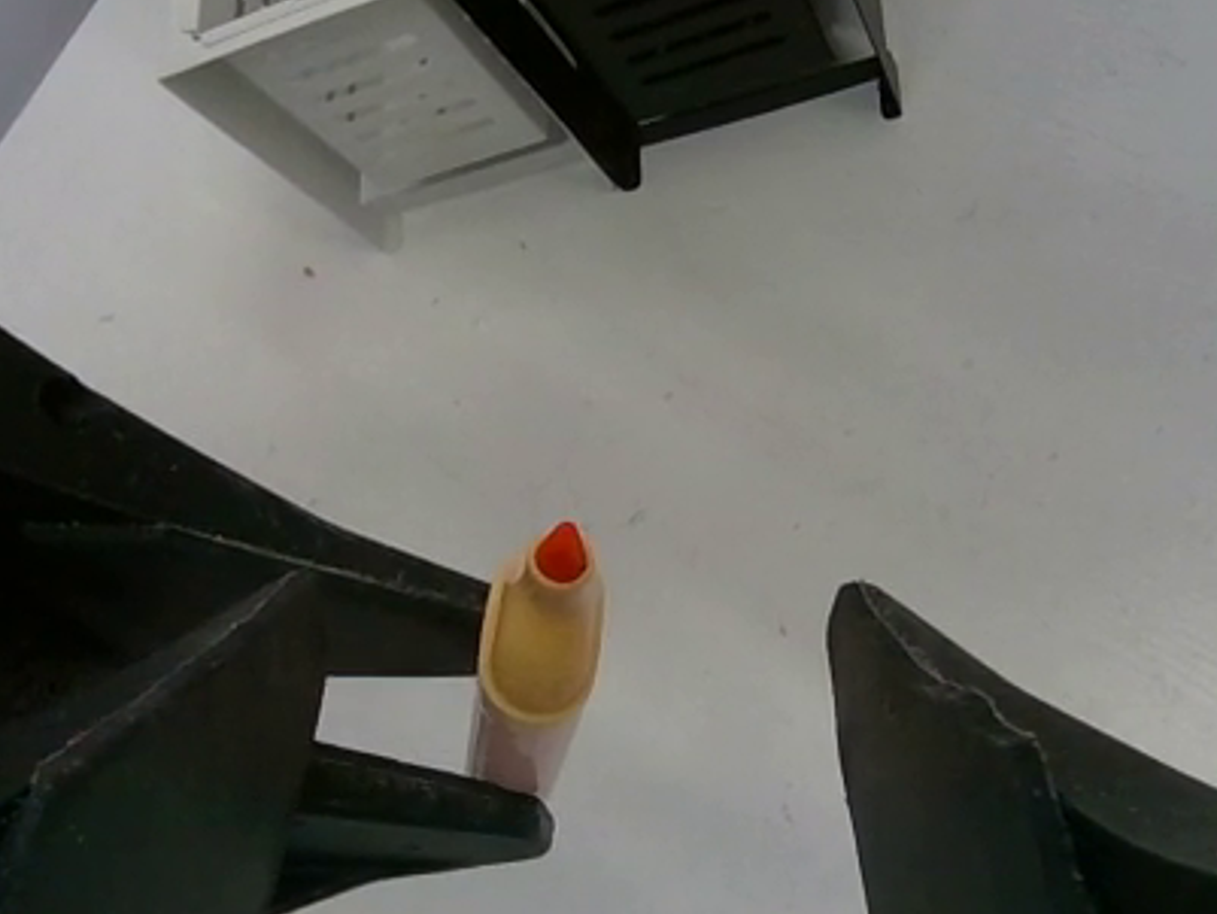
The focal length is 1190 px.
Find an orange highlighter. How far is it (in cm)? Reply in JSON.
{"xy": [547, 596], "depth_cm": 13.2}
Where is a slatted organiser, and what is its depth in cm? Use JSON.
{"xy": [326, 50], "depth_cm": 38.1}
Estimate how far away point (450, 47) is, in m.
0.389
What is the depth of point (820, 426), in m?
0.397
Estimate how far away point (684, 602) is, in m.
0.400
